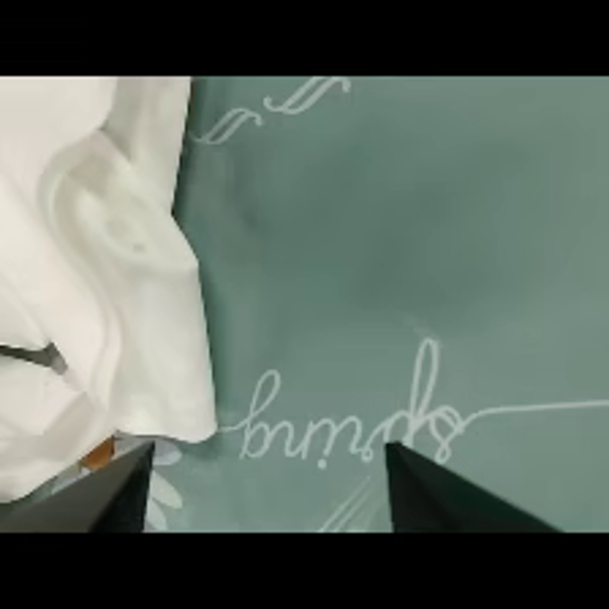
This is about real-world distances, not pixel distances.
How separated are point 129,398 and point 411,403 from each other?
0.406 feet

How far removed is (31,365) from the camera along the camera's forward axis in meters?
0.310

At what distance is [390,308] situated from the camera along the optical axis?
223 mm

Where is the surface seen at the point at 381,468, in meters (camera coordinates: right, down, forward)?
(0.046, 0.051, 0.243)

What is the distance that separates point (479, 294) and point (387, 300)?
0.106ft

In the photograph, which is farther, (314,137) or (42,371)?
(42,371)

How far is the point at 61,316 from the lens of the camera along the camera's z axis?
275mm

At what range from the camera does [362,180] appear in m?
0.216

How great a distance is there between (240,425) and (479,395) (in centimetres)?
10.6

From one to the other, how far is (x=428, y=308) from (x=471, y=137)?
0.057 metres

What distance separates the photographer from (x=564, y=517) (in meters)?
0.209

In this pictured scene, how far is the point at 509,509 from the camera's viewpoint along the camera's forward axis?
0.471 feet

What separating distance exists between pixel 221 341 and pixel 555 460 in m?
0.136

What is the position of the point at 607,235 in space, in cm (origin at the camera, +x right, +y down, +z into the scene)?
(10.0, -3.0, 18.2)

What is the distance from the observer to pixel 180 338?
0.257 m

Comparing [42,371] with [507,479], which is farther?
[42,371]

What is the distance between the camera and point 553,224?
18.9cm

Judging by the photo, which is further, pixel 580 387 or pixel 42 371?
pixel 42 371

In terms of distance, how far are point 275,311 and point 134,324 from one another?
0.061m

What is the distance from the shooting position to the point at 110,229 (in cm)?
25.0

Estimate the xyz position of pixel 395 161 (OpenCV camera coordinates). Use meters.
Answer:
(0.044, -0.059, 0.208)
